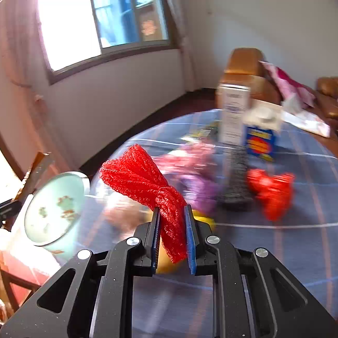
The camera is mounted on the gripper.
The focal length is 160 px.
Query: Quick one: depth of the bin at pixel [53, 210]?
(A) 16.8 centimetres
(B) 25.4 centimetres
(C) 38.4 centimetres
(D) 11.1 centimetres
Result: C
Query: Quick one: depth of the blue carton at pixel [260, 135]?
(A) 40.3 centimetres
(B) 27.4 centimetres
Result: B
Query: Quick one: depth of the white carton at pixel [233, 114]?
(A) 29.9 centimetres
(B) 13.4 centimetres
(C) 20.0 centimetres
Result: A
